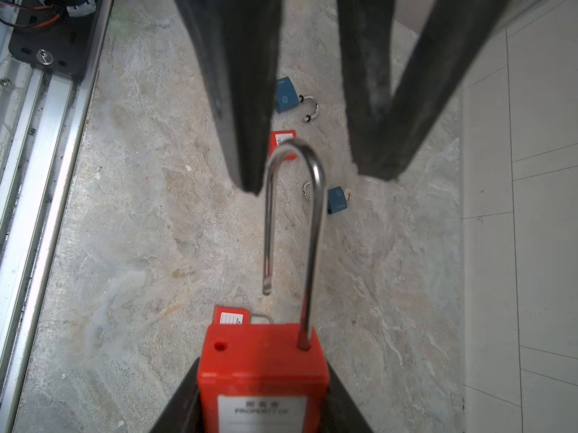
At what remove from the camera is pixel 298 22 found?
0.461 meters

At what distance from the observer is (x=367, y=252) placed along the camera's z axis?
1.503ft

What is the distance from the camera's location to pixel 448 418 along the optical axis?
49.4cm

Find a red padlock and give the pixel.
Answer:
(261, 371)

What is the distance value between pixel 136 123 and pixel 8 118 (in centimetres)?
13.0

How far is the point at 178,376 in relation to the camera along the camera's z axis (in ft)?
0.921

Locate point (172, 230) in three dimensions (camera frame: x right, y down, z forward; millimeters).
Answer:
(-157, 18, 305)

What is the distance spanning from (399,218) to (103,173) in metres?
0.501

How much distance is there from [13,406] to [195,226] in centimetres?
26.1

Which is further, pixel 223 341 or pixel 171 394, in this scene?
pixel 171 394

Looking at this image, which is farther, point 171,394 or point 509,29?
point 509,29

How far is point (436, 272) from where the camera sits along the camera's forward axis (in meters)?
0.536

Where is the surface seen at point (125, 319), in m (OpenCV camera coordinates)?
(-0.199, 0.117, 0.263)

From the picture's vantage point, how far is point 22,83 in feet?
0.818

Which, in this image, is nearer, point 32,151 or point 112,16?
point 32,151

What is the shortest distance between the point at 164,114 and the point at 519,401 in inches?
29.43

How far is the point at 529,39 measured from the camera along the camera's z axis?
0.610 meters

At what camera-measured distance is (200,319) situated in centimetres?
30.4
